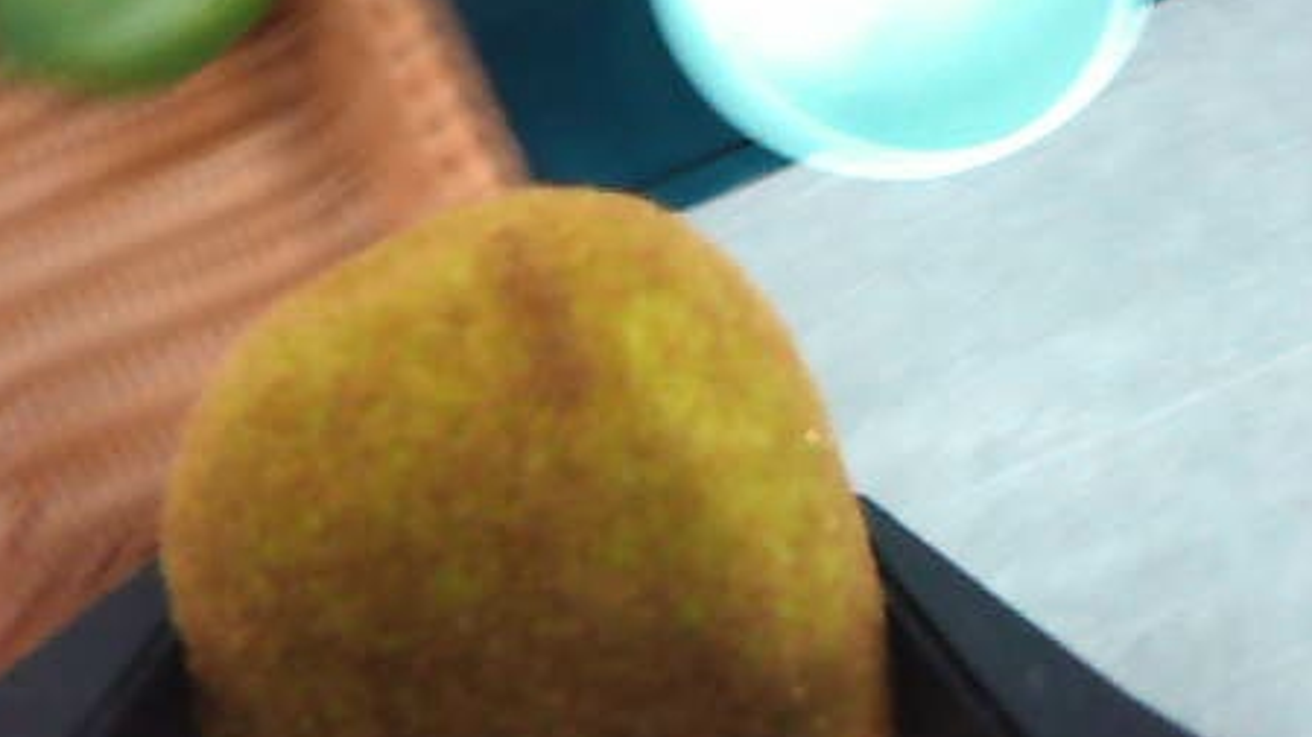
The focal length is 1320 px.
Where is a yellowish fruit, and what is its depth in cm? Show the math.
Location: (521, 560)
Opposite edges: (162, 554), (872, 554)
Size in pixels = 872 - 162 = 710 px
Actual size: about 5.0 cm
Depth = focal length * actual size / size in pixels = 1320 * 5.0 / 710 = 9.3 cm
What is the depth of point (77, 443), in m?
0.37
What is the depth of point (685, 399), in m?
0.09
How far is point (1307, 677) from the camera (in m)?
0.38
